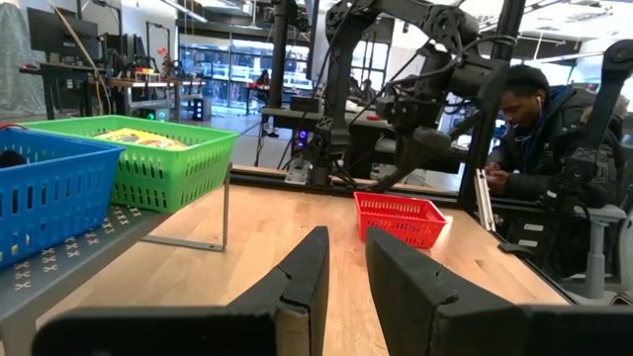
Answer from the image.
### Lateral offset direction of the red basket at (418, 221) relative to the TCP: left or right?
Right

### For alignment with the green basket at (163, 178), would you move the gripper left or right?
Left

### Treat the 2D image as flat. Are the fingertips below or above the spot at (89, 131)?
Below

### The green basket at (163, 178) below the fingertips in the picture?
No

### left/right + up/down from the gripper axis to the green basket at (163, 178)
Left by 13.2 centimetres / down by 2.8 centimetres

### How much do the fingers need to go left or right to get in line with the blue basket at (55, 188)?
Left by 16.2 centimetres

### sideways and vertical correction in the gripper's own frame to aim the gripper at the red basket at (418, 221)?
Right by 15.1 centimetres / down by 18.4 centimetres

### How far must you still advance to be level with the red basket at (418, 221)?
About 37.3 centimetres

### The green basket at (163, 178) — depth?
About 25.0 centimetres

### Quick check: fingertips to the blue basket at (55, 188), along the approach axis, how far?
About 7.2 centimetres

